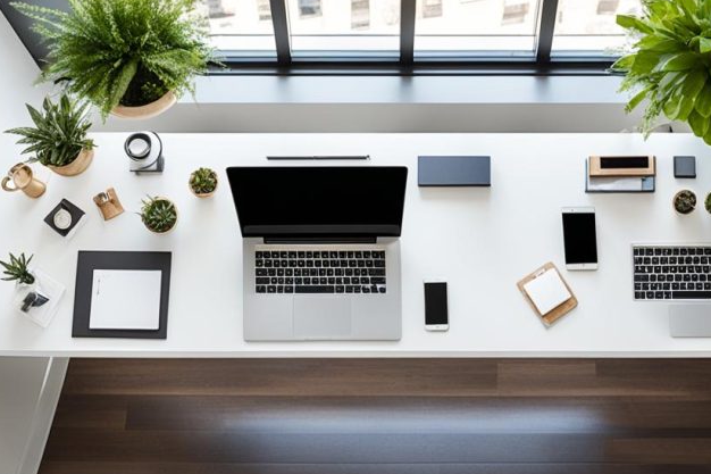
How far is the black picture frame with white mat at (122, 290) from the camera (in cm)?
218.4
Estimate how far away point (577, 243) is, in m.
2.28
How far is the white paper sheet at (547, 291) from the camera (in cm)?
219.7
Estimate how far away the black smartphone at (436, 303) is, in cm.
218.0
